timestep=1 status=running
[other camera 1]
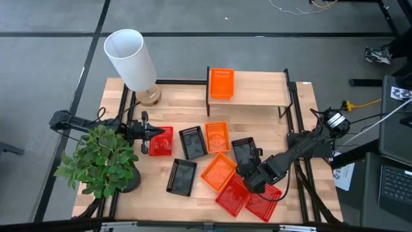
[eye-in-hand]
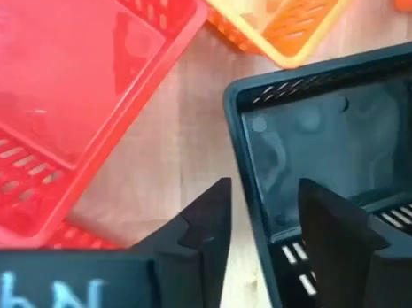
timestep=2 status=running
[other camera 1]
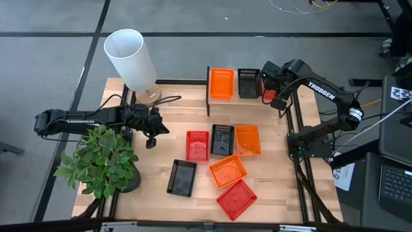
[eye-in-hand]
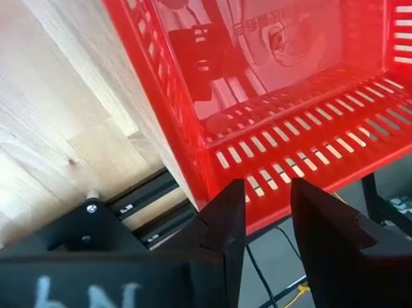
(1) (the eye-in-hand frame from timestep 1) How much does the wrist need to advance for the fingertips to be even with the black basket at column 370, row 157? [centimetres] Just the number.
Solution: 8.2
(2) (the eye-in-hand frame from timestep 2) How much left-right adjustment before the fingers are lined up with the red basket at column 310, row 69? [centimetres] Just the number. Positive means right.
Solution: +6.2
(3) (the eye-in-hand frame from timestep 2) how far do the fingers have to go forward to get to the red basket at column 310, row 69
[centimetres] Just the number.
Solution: 19.4
